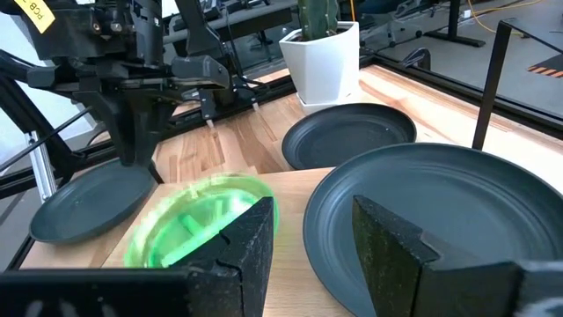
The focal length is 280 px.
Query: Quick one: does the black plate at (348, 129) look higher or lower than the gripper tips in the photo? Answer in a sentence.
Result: In the photo, the black plate at (348, 129) appears higher than the gripper tips.
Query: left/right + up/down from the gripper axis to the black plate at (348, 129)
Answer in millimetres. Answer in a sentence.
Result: It's 93 millimeters right and 67 millimeters down in the gripper's frame.
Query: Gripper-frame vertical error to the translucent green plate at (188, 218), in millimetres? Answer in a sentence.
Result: The gripper should go 126 millimeters down.
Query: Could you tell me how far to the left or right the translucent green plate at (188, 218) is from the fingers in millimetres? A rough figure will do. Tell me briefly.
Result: From here, 126 millimeters left.
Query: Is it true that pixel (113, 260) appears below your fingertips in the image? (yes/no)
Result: Yes.
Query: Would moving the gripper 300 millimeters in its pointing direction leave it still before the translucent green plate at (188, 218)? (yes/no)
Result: No
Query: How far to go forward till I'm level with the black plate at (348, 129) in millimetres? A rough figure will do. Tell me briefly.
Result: Approximately 372 millimeters.
